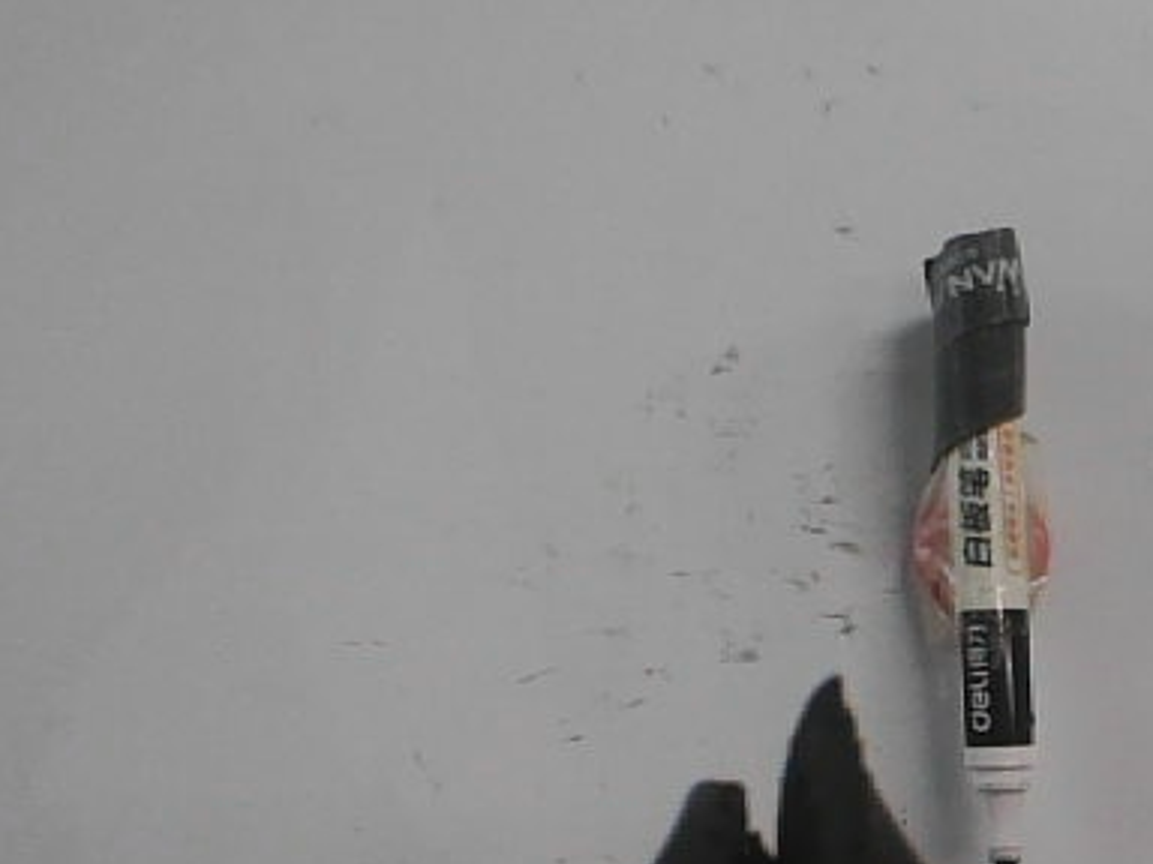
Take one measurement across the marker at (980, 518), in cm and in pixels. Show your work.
True size ≈ 12.5 cm
Opposite edges: (980, 232), (980, 820)
Size in the image = 820 - 232 = 588 px
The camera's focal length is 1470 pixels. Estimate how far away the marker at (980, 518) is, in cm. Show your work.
Distance from the camera = focal length × true size / size in the image = 1470 × 12.5 / 588 = 31.2 cm
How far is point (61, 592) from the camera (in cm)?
33.5
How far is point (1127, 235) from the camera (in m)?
0.338
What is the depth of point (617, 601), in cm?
32.9
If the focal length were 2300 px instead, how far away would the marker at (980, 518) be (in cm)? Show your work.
Distance from the camera = focal length × true size / size in the image = 2300 × 12.5 / 588 = 48.9 cm
